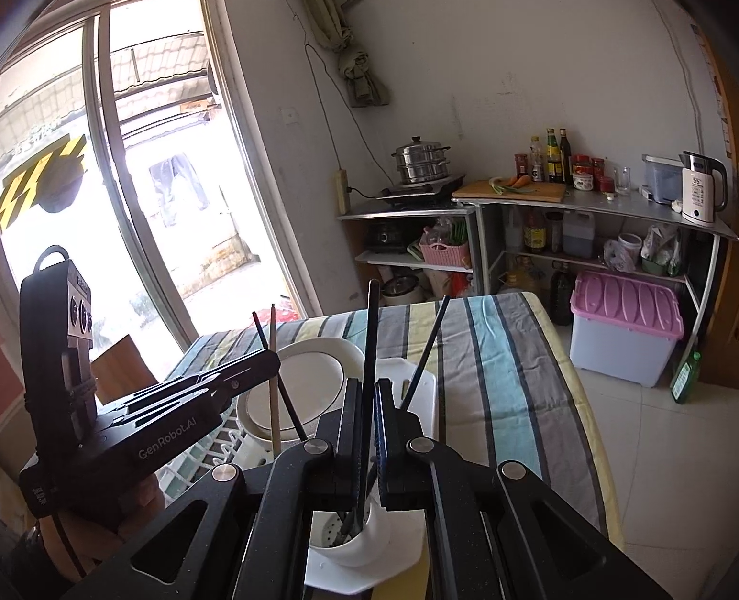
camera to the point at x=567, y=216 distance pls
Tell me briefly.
Maybe 106 cm.
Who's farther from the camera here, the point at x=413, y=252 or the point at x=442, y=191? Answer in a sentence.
The point at x=413, y=252 sits farther back.
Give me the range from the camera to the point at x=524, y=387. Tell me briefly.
31 cm from the camera.
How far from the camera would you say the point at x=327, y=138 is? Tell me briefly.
136 cm from the camera.
